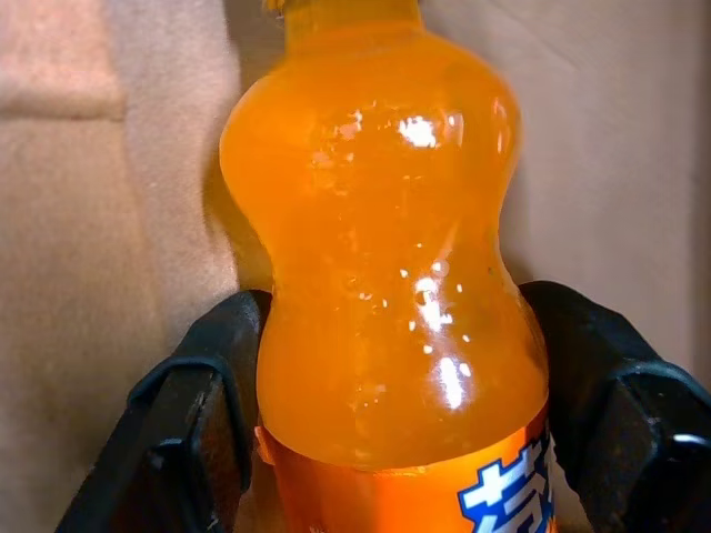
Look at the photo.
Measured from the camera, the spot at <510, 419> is 2.7 in away.
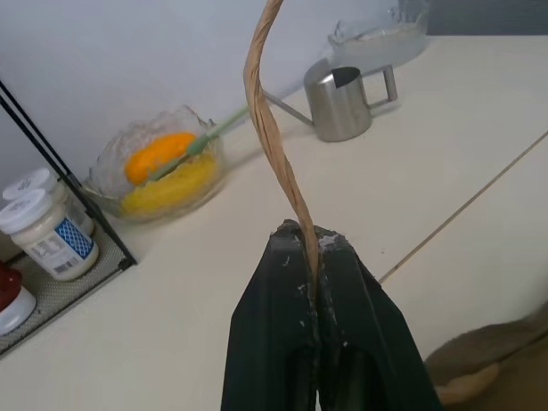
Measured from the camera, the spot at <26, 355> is 13.1 in away.
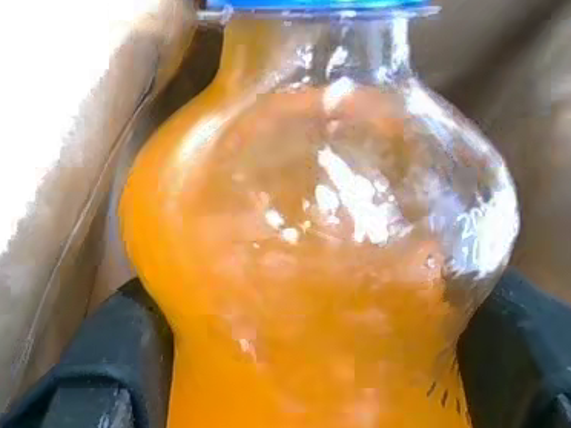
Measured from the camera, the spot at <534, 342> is 3.0 in away.
